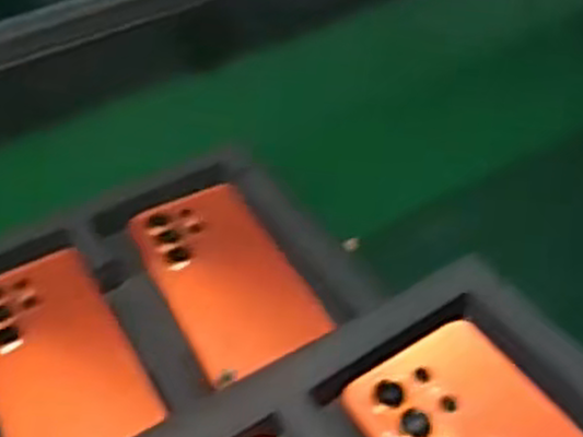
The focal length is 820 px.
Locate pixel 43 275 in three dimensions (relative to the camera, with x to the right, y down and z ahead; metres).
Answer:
(-0.161, 0.037, 0.558)

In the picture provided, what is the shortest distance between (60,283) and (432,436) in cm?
28.4

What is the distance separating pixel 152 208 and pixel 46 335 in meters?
0.12

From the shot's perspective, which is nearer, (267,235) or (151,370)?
(151,370)

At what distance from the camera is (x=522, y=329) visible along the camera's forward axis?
0.40 meters

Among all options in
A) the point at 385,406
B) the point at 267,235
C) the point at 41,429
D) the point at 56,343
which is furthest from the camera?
the point at 267,235

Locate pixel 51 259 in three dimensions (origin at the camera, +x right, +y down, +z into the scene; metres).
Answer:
(-0.158, 0.027, 0.568)

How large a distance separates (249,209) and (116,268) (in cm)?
10.1

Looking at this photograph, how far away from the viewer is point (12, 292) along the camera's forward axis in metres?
0.55

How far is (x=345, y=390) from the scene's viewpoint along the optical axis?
1.306ft

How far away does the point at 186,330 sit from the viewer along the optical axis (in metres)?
0.51

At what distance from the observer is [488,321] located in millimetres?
410

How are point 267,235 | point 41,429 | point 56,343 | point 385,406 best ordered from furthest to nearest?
point 267,235 → point 56,343 → point 41,429 → point 385,406

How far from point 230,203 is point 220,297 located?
0.09m

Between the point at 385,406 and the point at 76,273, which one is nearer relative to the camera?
the point at 385,406

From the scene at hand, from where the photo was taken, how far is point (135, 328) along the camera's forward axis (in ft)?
1.71

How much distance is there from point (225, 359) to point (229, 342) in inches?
0.57

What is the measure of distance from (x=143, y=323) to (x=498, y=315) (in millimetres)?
226

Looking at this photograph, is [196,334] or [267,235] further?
[267,235]

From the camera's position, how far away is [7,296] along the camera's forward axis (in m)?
0.55

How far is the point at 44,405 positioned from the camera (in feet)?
1.58

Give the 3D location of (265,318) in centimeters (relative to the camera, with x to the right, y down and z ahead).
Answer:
(-1.6, 6.1, 51.3)

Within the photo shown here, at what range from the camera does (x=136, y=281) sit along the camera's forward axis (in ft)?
1.79
